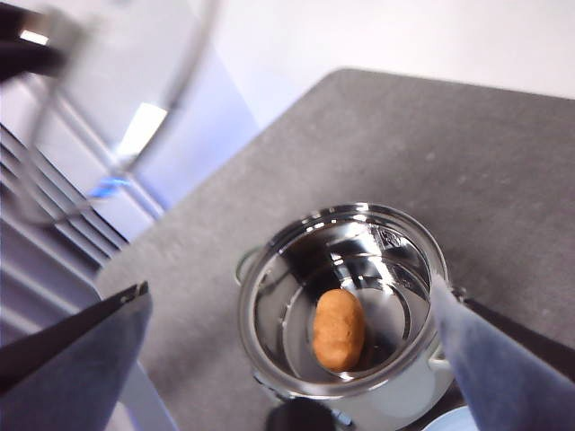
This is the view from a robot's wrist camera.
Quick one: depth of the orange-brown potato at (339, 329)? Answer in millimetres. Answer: Roughly 440 millimetres
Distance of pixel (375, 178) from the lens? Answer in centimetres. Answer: Roughly 72.2 centimetres
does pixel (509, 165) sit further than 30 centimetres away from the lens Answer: Yes
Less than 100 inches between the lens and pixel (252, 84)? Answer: Yes
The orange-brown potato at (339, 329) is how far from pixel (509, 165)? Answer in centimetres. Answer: Roughly 39.2 centimetres
